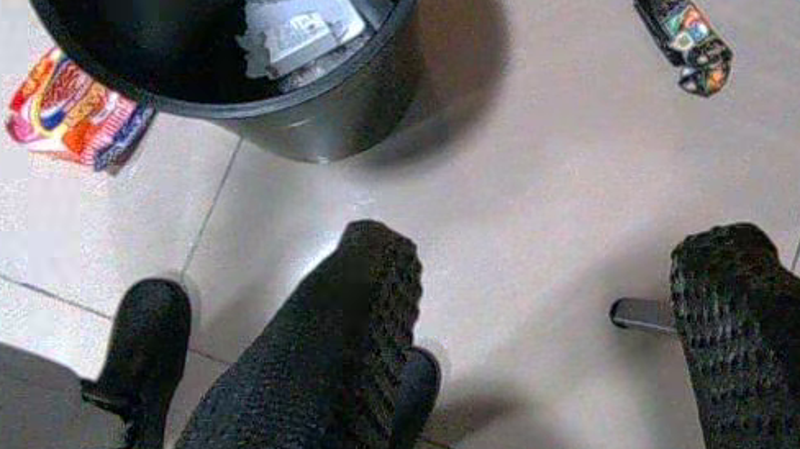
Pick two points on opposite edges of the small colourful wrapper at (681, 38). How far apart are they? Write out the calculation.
True size ≈ 5.5 cm
Opposite edges: (661, 50), (709, 22)
Size in pixels = √((709 - 661)² + (50 - 22)²) = 56 px
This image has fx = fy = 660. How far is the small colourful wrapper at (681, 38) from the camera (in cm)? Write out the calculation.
Distance = focal length · true size / size in pixels = 660 · 5.5 / 56 = 64.8 cm
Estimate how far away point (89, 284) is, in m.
0.610
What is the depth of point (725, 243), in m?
0.092
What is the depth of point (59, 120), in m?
0.607
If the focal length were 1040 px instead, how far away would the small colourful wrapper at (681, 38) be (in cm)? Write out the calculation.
Distance = focal length · true size / size in pixels = 1040 · 5.5 / 56 = 102.1 cm
